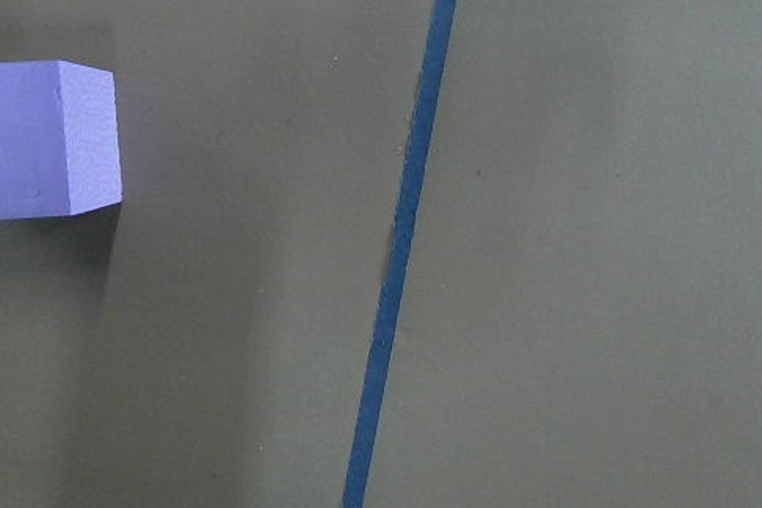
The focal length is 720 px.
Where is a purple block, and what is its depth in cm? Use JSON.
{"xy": [11, 141], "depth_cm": 28.0}
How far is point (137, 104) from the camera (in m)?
0.340
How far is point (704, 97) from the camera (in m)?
0.335
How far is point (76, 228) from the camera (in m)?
0.343
